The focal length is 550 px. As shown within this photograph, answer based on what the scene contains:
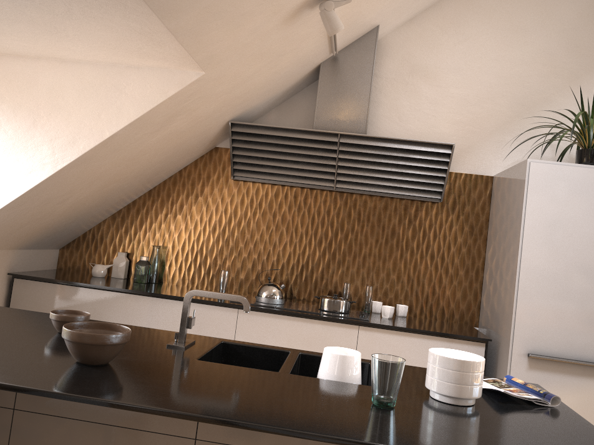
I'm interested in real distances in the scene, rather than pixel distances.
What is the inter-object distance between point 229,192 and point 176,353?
2.25m

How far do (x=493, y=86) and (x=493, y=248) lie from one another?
3.91ft

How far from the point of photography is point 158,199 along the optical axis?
4195mm

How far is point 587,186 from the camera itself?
314 cm

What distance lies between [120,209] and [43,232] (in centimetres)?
64

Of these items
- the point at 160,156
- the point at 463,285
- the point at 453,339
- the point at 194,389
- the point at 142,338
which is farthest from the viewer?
the point at 463,285

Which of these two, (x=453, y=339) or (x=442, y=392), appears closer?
(x=442, y=392)

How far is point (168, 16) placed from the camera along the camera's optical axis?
2.22 metres

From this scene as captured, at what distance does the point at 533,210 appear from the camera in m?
3.16

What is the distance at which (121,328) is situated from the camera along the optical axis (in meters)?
1.84

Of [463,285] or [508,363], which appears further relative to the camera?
[463,285]

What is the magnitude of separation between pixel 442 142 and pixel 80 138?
2.24 m

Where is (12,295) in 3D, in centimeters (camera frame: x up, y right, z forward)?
(-48, -187, 364)

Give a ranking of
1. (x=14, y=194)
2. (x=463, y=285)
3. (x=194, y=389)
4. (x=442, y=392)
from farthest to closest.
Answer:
(x=463, y=285) → (x=14, y=194) → (x=442, y=392) → (x=194, y=389)

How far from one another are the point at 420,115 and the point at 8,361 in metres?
3.19

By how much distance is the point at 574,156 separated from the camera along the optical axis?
3.91 metres

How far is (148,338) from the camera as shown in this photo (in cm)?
222

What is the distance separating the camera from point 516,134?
156 inches

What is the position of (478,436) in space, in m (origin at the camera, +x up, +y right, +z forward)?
(-0.57, 0.48, 1.49)

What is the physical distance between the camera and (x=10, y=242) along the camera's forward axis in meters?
3.53

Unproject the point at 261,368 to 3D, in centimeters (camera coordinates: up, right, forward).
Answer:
(-61, -15, 231)

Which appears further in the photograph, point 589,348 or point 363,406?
point 589,348

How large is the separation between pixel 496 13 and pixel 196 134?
2.36 m
